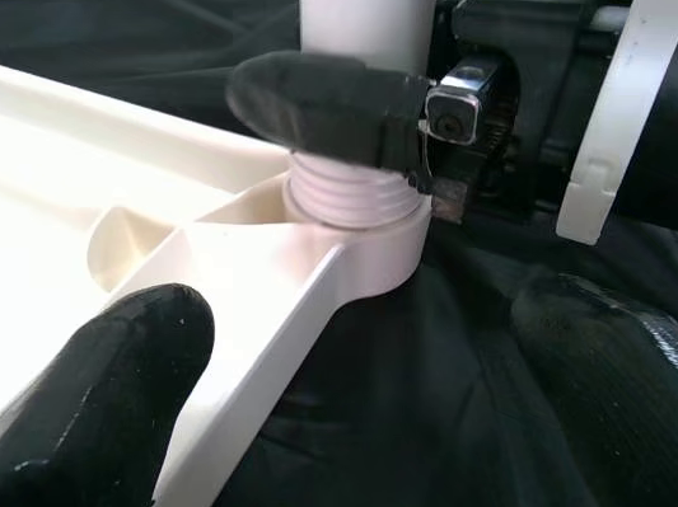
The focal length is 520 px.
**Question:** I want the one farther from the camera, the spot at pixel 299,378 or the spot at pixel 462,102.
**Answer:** The spot at pixel 299,378

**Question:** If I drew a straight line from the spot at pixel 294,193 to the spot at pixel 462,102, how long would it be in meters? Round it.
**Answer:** Approx. 0.09 metres

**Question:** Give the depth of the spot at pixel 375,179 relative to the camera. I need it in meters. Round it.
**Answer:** Approx. 0.16 metres

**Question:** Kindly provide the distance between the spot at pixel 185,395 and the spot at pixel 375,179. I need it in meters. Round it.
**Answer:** Approx. 0.10 metres

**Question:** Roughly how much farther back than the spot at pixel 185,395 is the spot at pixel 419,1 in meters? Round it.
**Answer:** Approx. 0.04 metres

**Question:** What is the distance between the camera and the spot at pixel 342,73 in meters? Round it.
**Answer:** Approx. 0.12 metres

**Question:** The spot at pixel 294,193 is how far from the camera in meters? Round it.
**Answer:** Approx. 0.18 metres

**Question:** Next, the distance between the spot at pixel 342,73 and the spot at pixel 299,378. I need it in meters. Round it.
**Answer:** Approx. 0.11 metres

